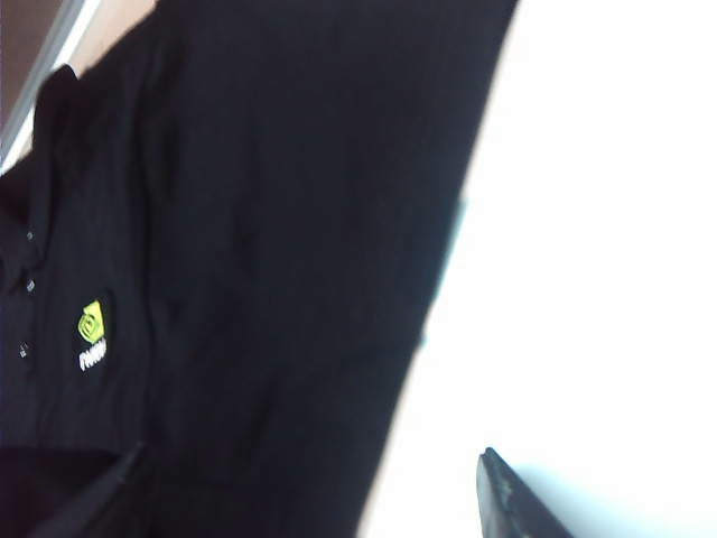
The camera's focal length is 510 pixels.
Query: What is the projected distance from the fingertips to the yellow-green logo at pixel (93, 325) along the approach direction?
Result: roughly 6.0 inches
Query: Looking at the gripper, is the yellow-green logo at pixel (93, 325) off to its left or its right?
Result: left
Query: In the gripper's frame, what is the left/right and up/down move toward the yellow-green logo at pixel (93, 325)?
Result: 5.5 inches to the left, then 3.5 inches down
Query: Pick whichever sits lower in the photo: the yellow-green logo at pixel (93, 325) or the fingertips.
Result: the fingertips
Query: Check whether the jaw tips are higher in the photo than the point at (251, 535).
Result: yes
